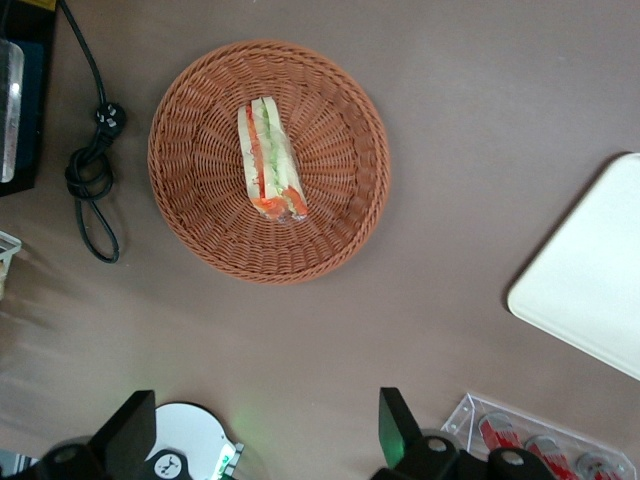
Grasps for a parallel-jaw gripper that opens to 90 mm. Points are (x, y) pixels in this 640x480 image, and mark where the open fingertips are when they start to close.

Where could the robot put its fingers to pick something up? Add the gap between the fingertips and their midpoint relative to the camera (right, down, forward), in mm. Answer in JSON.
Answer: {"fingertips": [[241, 201], [307, 169]], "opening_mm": 82, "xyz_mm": [-53, -64, 422]}

